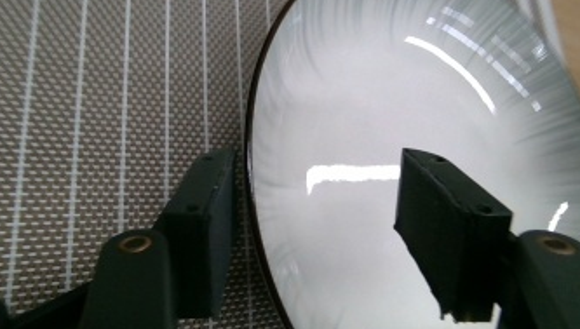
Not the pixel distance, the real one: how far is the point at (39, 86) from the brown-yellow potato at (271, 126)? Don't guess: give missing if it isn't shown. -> missing
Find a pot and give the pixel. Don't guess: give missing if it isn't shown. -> missing
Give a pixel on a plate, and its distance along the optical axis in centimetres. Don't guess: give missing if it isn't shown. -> (403, 112), 16.2 centimetres
